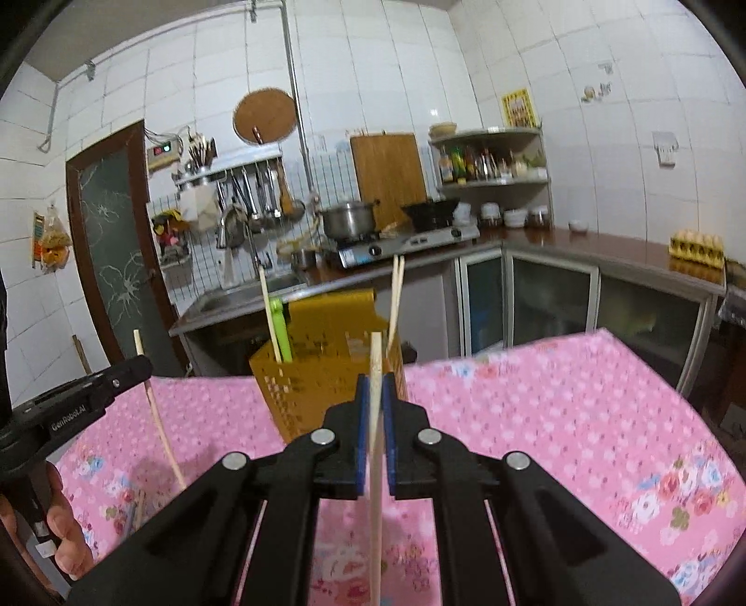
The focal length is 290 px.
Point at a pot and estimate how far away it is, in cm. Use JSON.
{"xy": [350, 219], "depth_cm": 122.4}
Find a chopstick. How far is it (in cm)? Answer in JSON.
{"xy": [262, 278], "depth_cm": 32.6}
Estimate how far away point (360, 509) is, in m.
0.224
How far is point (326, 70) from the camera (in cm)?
128.0
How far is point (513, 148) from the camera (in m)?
1.487
